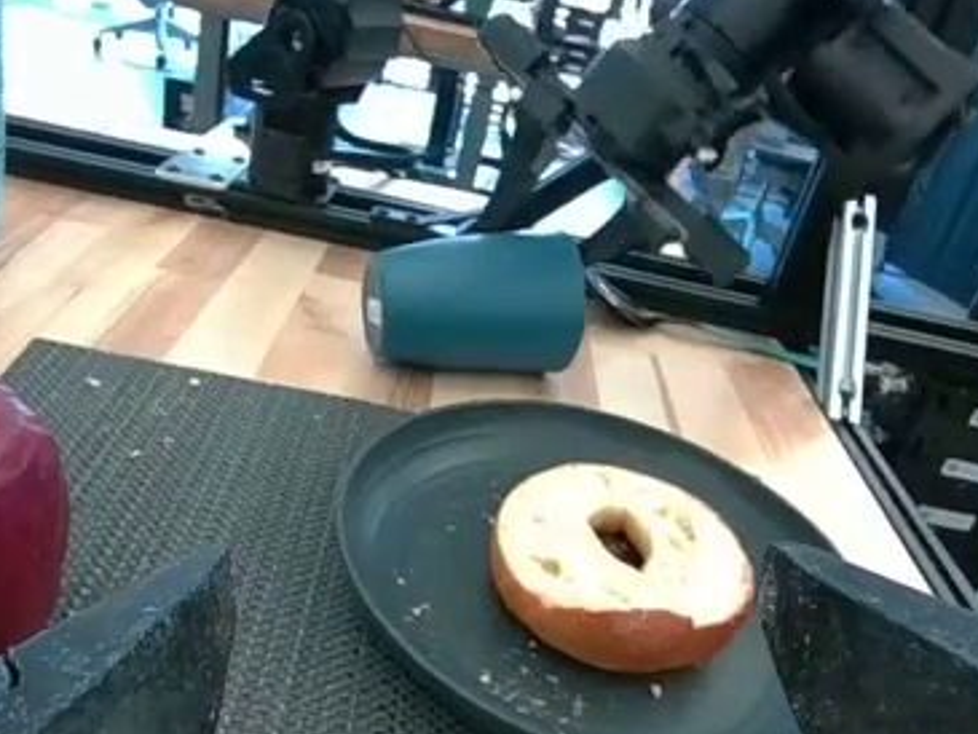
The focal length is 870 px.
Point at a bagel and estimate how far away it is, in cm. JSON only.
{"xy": [671, 561], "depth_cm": 31.2}
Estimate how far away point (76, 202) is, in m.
0.571
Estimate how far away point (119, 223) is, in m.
0.554
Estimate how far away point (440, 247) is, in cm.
44.5
